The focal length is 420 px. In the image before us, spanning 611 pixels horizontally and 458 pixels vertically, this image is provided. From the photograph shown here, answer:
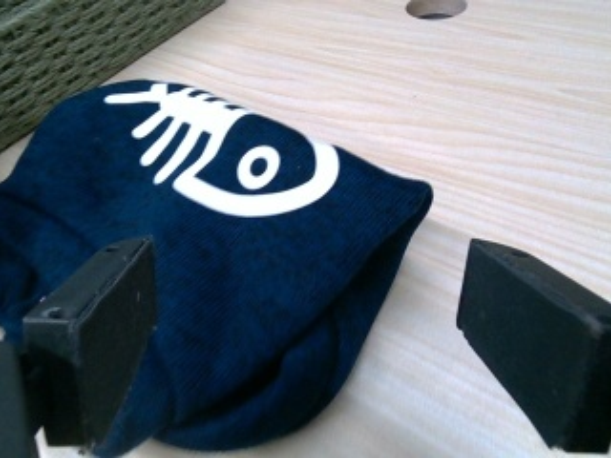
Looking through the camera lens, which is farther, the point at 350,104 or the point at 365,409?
the point at 350,104

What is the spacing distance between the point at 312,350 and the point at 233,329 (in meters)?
0.031

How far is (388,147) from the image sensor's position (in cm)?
26.1

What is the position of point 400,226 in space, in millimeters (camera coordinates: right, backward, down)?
(37, -167, -1)

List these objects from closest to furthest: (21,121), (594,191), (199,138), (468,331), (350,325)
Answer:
(468,331), (350,325), (199,138), (594,191), (21,121)

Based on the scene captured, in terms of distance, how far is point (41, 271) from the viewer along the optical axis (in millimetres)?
181

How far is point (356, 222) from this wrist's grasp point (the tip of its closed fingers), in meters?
0.057

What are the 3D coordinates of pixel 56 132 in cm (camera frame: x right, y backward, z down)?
(-13.9, -21.8, -5.4)

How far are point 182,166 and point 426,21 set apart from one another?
26.3 cm

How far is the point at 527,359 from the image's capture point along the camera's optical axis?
80 mm

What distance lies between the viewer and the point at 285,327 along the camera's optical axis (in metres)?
0.156

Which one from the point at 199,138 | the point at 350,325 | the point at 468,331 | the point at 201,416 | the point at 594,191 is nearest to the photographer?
the point at 468,331

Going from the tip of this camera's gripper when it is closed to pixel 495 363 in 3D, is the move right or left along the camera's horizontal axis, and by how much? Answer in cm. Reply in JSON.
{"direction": "right", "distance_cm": 4.1}

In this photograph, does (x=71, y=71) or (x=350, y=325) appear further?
(x=71, y=71)

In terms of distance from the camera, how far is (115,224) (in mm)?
192

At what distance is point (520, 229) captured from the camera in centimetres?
21.4

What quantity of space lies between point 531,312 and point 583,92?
0.256m

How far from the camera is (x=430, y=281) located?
201 mm

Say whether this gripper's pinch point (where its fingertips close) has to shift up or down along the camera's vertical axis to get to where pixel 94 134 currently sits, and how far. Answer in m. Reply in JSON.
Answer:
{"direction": "up", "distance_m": 0.059}

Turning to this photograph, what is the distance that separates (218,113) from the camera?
206 millimetres

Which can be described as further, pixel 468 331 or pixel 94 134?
pixel 94 134

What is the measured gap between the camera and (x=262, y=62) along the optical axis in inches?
13.56

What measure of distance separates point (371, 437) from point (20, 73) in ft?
1.117

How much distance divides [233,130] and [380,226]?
3.28 inches

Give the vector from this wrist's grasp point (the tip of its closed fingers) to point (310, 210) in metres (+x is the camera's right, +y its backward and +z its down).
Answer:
(0.003, -0.057, -0.014)

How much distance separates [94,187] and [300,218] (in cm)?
11.9

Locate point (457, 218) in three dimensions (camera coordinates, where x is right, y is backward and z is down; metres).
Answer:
(0.078, -0.223, -0.005)
